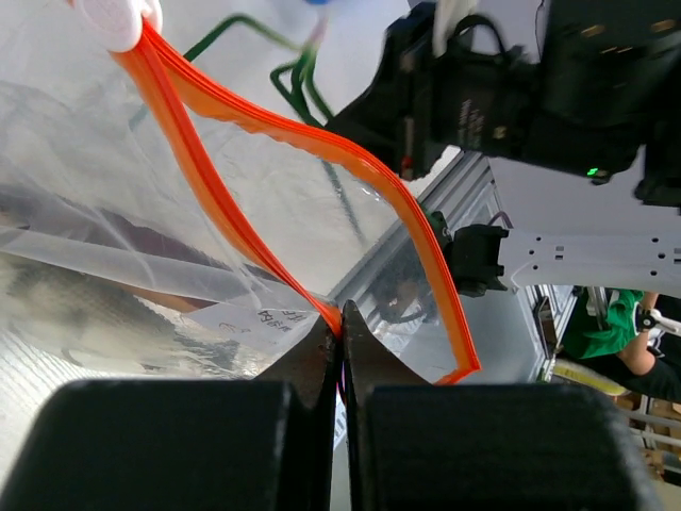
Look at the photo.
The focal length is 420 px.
depth of the surface at (537, 196): 78.1 cm
range the surface at (664, 376) to the surface at (617, 160): 157.8 cm
the surface at (507, 216) farther than the surface at (317, 286) by: 34.5 cm
greater camera distance (the surface at (312, 92), the surface at (617, 160)): The surface at (312, 92)
distance camera to the surface at (536, 261): 48.1 cm
depth to the surface at (664, 376): 139.2 cm
estimated 3D distance, the surface at (536, 261) to the surface at (537, 196): 35.2 cm
